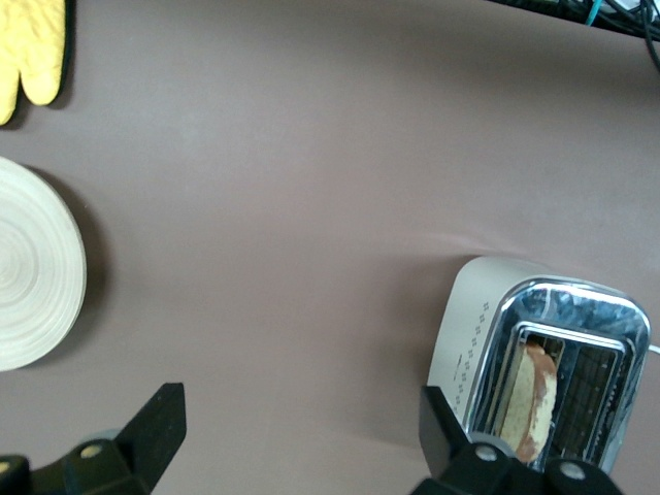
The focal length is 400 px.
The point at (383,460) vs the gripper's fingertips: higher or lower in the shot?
lower

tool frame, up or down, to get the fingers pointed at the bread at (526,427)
down

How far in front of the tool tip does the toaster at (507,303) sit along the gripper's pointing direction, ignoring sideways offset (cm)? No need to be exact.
about 21 centimeters

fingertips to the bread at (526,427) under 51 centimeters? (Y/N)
Y

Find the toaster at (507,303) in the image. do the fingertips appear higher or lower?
lower

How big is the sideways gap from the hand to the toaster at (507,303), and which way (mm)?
right: 180 millimeters

